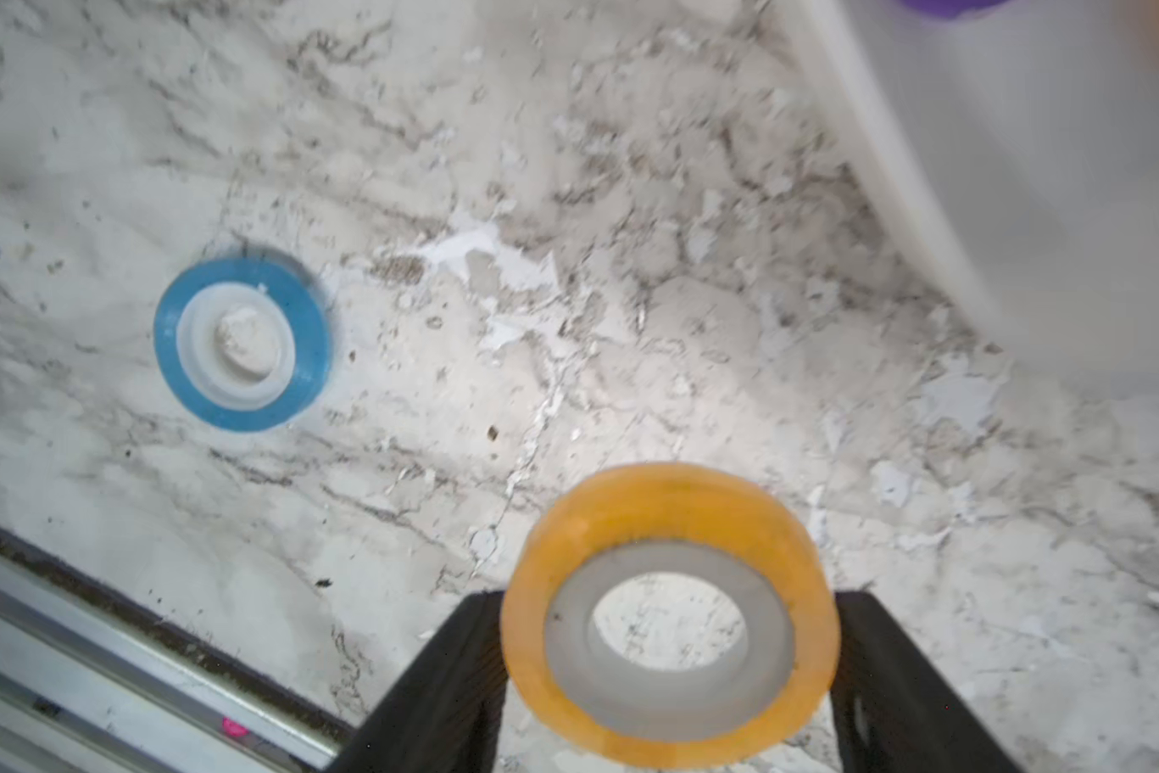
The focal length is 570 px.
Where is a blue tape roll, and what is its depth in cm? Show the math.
Pixel: (175, 349)
Edge pixels: (161, 369), (327, 316)
Apparent size = √((327 - 161)² + (369 - 316)²) = 174 px
Real size ≈ 5.6 cm
Depth = focal length · real size / apparent size = 570 · 5.6 / 174 = 18.3 cm
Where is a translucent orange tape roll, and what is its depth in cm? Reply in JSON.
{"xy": [662, 507], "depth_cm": 7.8}
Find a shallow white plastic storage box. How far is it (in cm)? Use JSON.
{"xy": [1067, 198], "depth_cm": 17.3}
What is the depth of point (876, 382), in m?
0.187
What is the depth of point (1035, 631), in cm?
19.9
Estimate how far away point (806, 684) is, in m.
0.086
